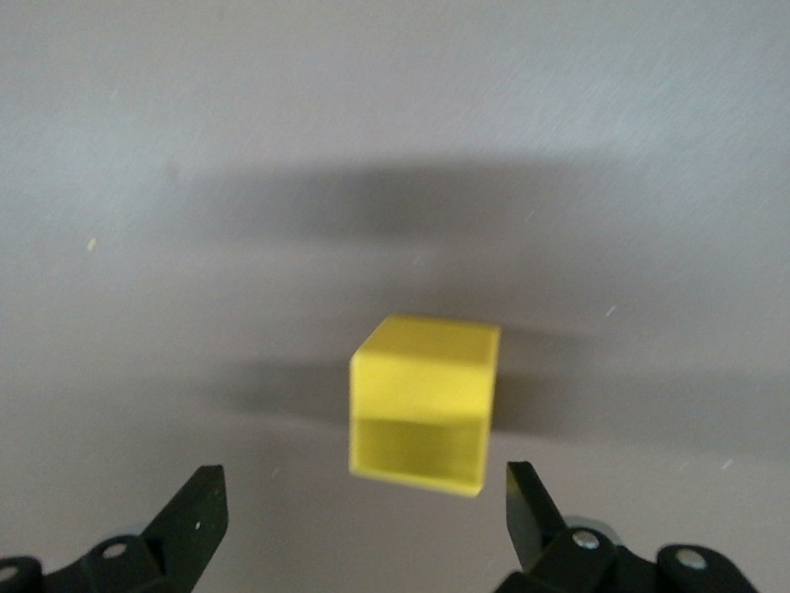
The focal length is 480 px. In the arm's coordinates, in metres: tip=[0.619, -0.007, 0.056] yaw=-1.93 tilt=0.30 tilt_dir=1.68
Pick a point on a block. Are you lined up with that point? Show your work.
Block: at (424, 407)
Spot straight below the gripper: (381, 444)
Error right in the image ≈ 0.016 m
Error up in the image ≈ 0.017 m
Image right, in the arm's axes = (cos(yaw), sin(yaw)) = (cos(-1.93), sin(-1.93)) = (-0.352, -0.936)
Image up, in the arm's axes = (-sin(yaw), cos(yaw)) = (0.936, -0.352)
Move = error right × image right + error up × image up = 0.016 × (-0.352, -0.936) + 0.017 × (0.936, -0.352) = (0.010, -0.021) m
New position = tip + move = (0.619, -0.007) + (0.010, -0.021) = (0.629, -0.028) m
Distance to move = √(0.010² + (-0.021)²) = 0.023 m
Lined up (within 0.02 m)? 0.023 ≥ 0.02, so no
